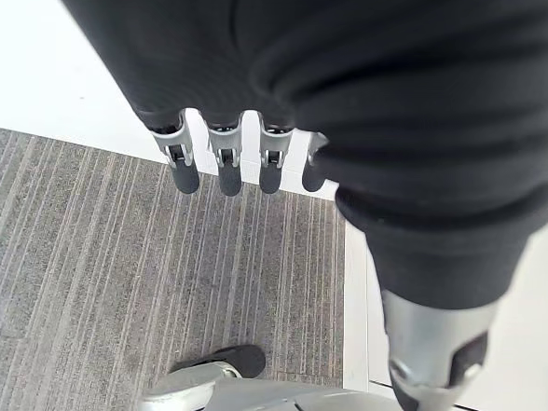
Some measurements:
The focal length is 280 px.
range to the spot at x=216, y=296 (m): 0.58
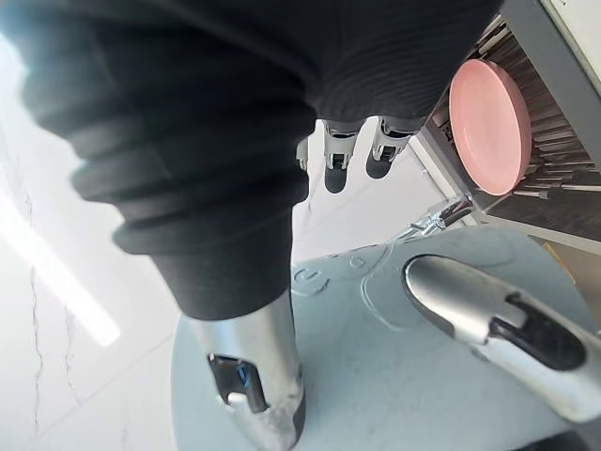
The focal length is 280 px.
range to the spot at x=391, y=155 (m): 0.17
